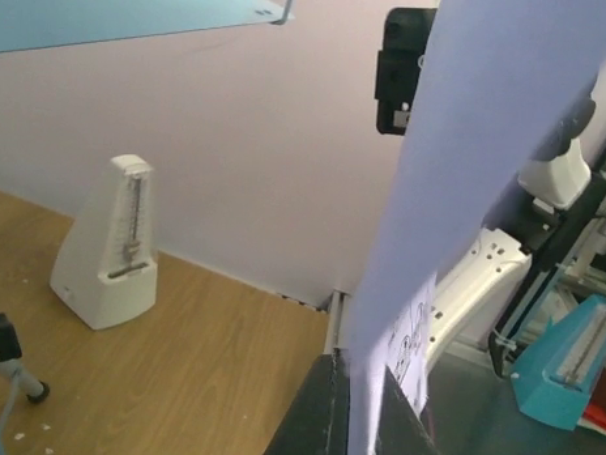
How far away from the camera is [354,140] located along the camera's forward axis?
0.762 metres

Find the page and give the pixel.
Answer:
[506, 144]

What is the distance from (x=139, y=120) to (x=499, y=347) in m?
0.688

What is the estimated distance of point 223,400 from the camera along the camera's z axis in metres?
0.616

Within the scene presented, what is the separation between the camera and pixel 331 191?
80.2 cm

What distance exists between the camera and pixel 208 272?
2.667ft

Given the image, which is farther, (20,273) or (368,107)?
(368,107)

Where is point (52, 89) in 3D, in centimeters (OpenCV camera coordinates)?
(-37.4, -20.8, 78.9)

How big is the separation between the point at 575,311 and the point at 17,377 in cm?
73.2

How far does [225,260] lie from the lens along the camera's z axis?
87.7 cm

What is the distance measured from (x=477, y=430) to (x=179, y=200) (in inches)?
22.14

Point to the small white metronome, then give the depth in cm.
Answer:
(111,250), 62.0 cm

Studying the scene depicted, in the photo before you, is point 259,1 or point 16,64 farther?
point 16,64

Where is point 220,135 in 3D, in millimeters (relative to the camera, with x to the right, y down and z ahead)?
(-124, -140, 785)

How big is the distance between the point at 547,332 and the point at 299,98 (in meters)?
0.534

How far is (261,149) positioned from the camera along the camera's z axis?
2.577 ft

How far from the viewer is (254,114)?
0.764 m

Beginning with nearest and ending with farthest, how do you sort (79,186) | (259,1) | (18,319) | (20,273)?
(259,1), (18,319), (20,273), (79,186)

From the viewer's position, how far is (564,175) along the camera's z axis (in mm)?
494
